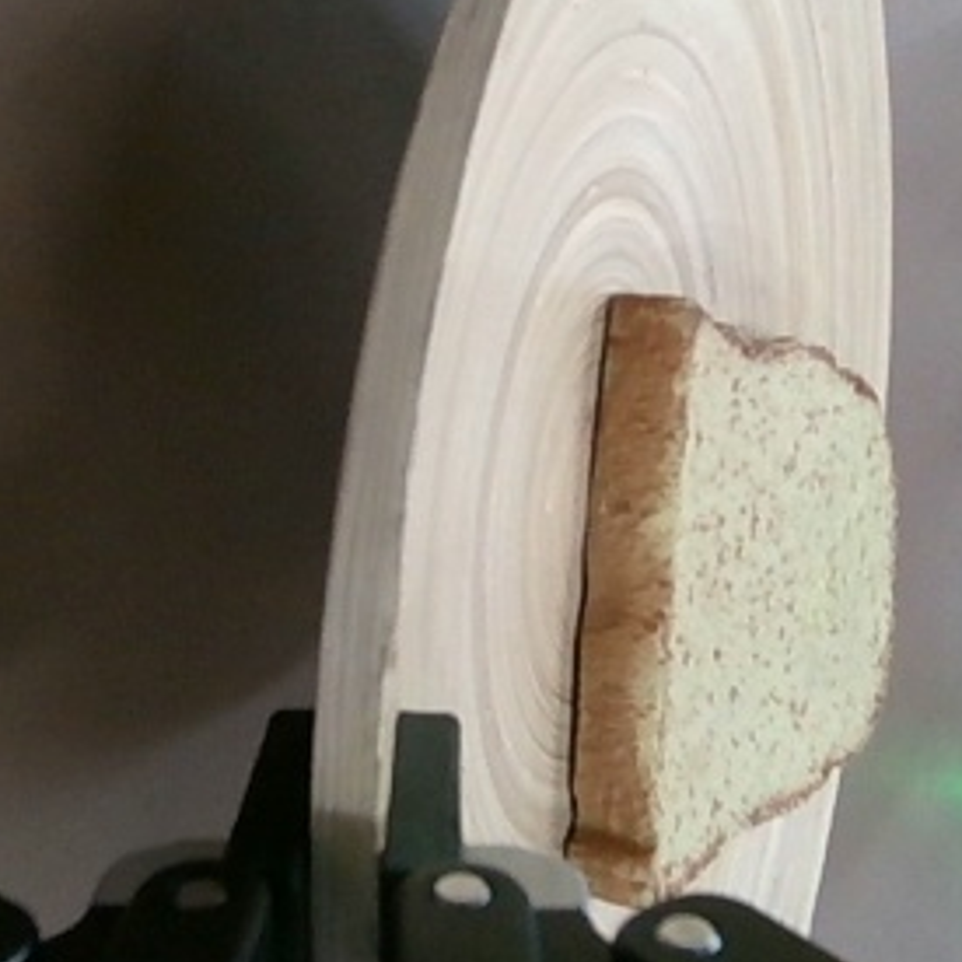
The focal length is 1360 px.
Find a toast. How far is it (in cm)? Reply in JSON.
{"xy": [746, 599], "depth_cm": 28.3}
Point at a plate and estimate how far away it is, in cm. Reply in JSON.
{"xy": [680, 110], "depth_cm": 26.3}
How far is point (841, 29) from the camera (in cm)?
31.2
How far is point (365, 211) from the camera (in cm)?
31.2
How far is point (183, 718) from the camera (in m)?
0.276
